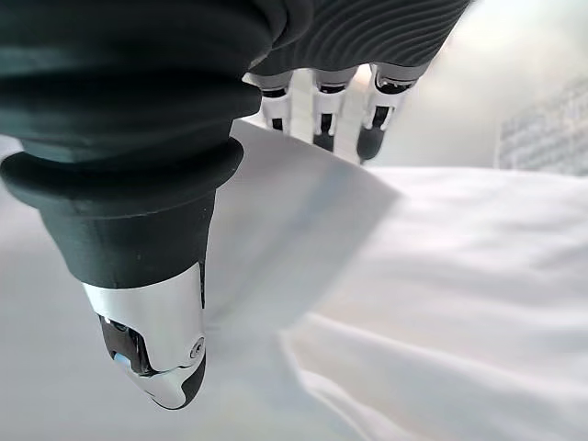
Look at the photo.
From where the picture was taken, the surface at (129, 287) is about 10.1cm away.
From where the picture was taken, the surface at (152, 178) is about 7.4cm away.
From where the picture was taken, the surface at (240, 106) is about 7.6cm away.
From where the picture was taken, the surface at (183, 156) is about 7.9cm away.
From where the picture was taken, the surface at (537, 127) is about 92.2cm away.
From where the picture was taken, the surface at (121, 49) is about 5.4cm away.
